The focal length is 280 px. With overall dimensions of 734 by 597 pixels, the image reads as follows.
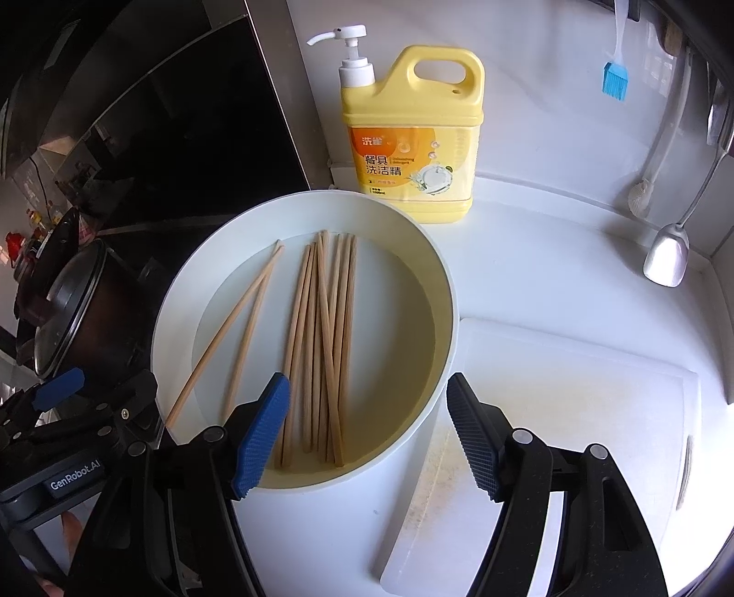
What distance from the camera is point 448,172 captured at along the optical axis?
263 millimetres

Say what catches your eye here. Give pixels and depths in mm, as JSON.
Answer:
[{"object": "white basin", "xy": [441, 285], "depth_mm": 226}, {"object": "cutting board", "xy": [574, 413], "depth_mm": 201}]

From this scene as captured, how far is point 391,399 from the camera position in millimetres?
227

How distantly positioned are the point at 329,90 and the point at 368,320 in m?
0.291

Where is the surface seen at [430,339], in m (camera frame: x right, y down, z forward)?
(0.056, 0.023, 0.248)

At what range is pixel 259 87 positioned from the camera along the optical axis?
0.206m

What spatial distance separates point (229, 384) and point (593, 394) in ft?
1.191

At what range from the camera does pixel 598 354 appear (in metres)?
0.222

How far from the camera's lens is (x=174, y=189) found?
0.367 m

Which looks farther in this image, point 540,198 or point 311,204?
point 540,198

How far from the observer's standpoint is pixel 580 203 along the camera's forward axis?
0.966 feet

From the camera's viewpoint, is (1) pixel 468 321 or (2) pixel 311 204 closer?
(1) pixel 468 321

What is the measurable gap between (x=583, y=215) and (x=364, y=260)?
0.328 metres

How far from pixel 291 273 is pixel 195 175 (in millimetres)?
248

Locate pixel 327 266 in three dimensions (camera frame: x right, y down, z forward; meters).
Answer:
(-0.044, -0.051, 0.298)

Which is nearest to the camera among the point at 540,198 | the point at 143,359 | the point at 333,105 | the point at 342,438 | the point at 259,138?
the point at 342,438

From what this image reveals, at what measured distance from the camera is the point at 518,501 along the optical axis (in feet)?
0.156

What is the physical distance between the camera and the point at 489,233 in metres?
0.326
